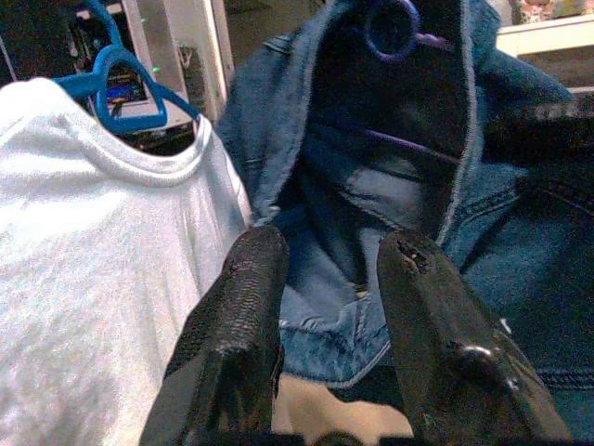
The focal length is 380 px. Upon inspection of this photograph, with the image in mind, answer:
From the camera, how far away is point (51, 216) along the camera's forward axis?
0.202 meters

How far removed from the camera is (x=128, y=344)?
0.234 metres

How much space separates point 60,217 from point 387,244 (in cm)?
19.4

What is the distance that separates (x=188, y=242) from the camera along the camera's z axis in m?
0.304

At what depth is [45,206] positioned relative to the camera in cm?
20.0

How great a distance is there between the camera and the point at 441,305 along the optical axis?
67 mm

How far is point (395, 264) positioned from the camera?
0.085 m

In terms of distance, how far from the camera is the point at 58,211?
20.6cm

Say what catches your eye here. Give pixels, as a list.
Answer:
- purple hanger (390, 53)

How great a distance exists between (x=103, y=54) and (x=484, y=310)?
0.916ft

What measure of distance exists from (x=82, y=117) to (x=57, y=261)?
0.269 feet

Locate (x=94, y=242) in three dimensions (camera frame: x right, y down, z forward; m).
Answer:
(-0.124, 0.011, 0.224)

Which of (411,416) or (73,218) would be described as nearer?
(411,416)

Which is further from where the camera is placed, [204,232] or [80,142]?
[204,232]

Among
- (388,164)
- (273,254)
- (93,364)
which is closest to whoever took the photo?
(273,254)

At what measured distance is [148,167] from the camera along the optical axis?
26.3cm

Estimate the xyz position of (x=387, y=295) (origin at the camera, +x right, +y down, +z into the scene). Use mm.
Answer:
(21, 18, 93)

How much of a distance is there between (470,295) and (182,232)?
25.9 centimetres
